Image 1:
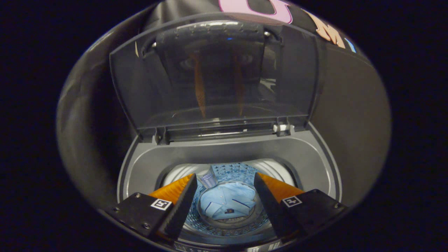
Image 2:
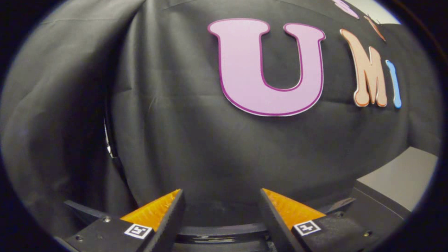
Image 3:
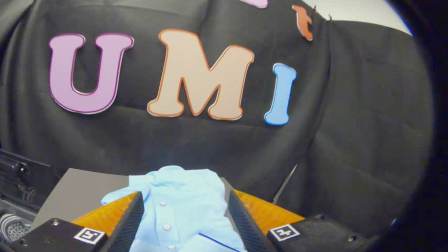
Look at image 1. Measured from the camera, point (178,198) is 8.2 centimeters away.
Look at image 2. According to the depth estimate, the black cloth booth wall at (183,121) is 31.3 centimeters from the camera.
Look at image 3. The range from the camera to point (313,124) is 80.7 centimeters.
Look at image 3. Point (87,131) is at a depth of 41.8 centimeters.
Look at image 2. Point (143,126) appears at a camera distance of 30.8 centimeters.
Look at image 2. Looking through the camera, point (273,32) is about 28.1 centimeters away.
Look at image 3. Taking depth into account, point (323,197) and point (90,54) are 120.6 centimeters apart.
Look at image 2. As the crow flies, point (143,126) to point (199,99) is 14.6 centimeters.
